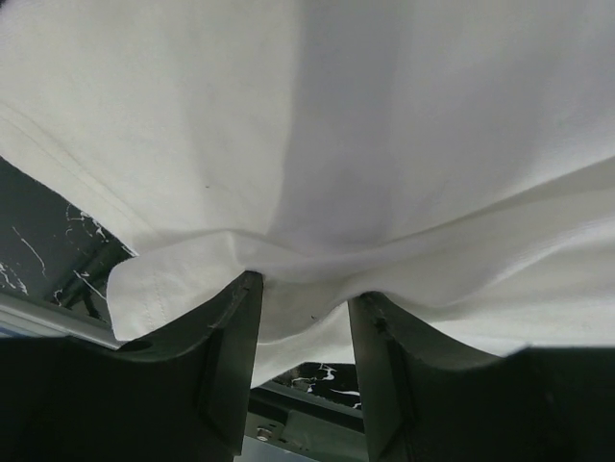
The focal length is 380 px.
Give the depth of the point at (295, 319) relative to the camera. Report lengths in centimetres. 15.5 cm.
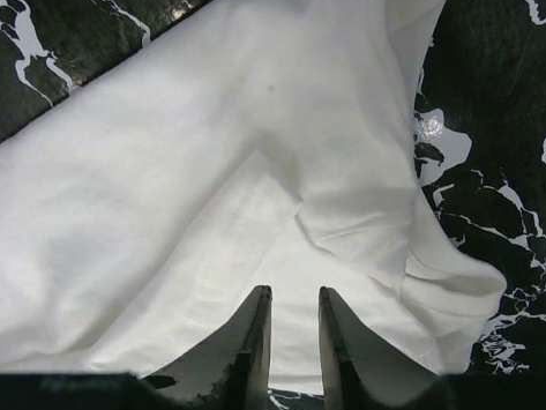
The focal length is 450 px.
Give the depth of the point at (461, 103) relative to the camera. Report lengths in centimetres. 17.5 cm.
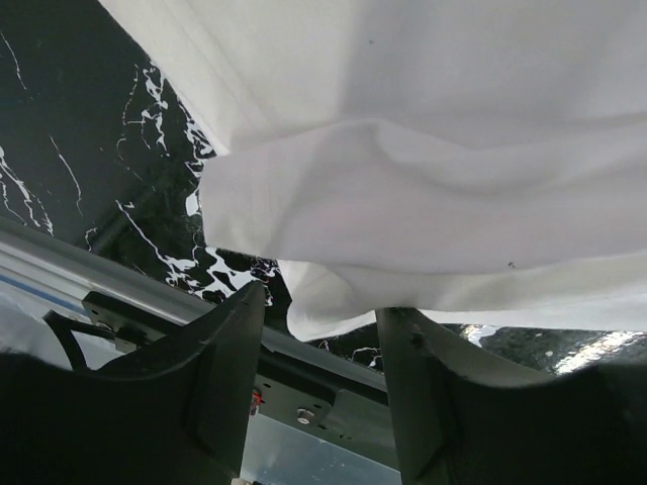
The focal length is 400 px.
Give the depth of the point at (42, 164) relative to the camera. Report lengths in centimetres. 19.5 cm.
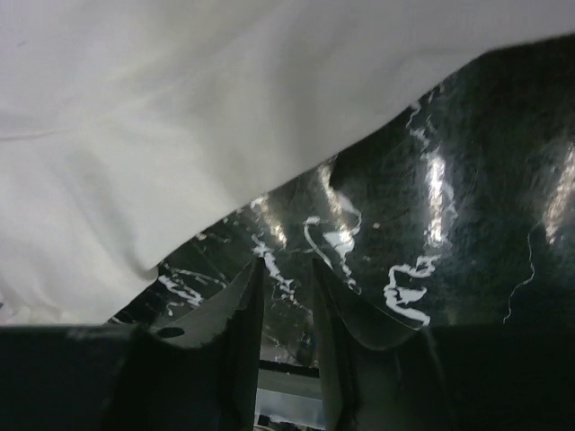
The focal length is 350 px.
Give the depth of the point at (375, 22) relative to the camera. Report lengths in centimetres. 8.2 cm.
